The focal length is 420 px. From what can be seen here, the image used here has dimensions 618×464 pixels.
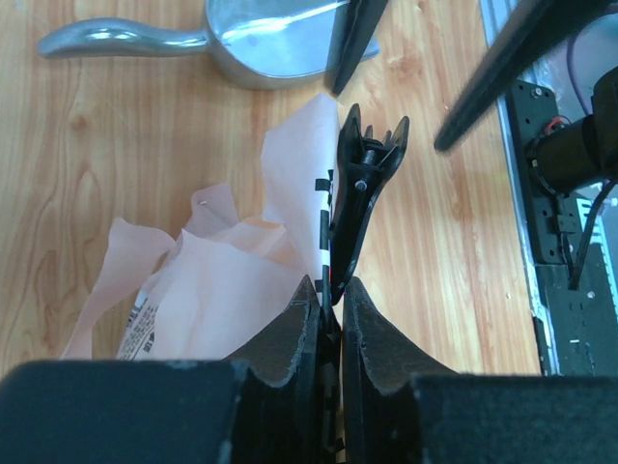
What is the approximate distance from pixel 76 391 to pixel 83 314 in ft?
0.777

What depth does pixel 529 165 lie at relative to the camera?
405 millimetres

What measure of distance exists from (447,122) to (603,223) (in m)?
0.422

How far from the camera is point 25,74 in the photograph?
0.858 ft

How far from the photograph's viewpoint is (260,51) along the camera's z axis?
322mm

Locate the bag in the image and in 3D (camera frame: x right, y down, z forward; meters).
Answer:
(228, 290), at (-0.029, 0.021, 0.153)

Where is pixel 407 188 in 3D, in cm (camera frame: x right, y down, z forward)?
(8.4, -3.7, 35.2)

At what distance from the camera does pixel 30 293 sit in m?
0.235

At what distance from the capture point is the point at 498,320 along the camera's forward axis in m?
0.355

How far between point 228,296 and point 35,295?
147 millimetres

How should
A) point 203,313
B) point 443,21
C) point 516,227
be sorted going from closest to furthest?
point 203,313
point 516,227
point 443,21

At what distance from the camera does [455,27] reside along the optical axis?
16.93 inches

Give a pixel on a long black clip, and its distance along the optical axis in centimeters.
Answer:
[364, 179], 13.8 centimeters

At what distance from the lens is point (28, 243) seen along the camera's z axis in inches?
9.46

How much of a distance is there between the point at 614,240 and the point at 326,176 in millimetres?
465

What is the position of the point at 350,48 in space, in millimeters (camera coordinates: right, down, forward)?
(12, -55, 125)

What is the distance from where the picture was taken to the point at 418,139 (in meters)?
0.371

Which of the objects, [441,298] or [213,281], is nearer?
[213,281]

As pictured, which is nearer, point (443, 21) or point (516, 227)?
point (516, 227)
